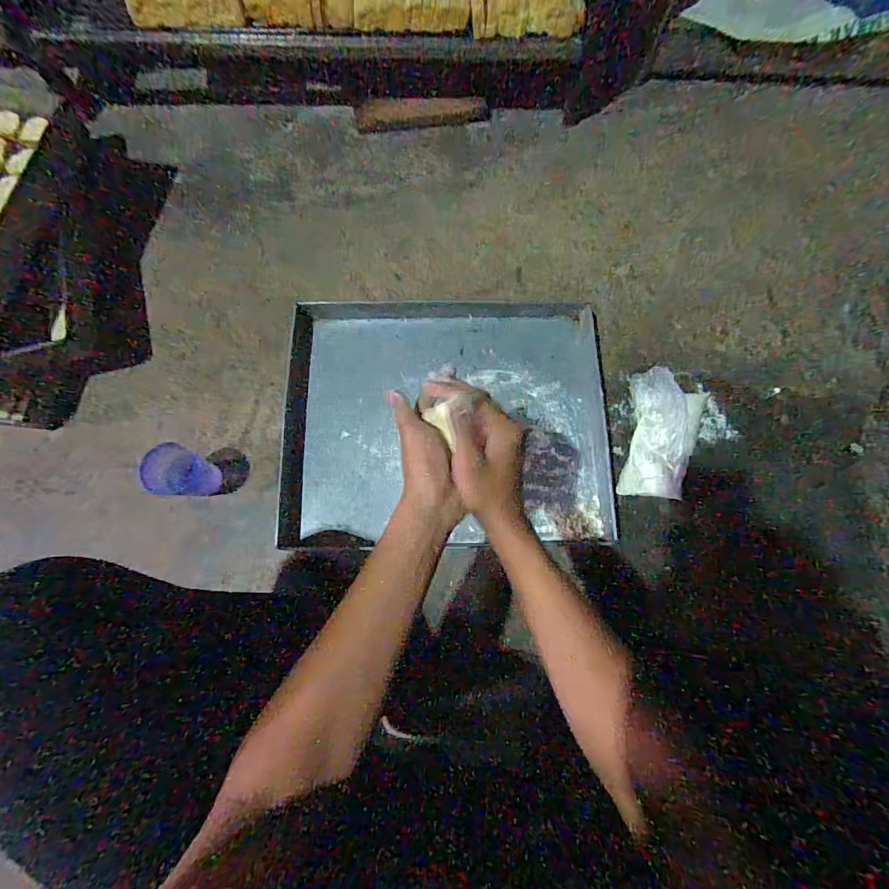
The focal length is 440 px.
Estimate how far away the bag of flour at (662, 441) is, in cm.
72.4
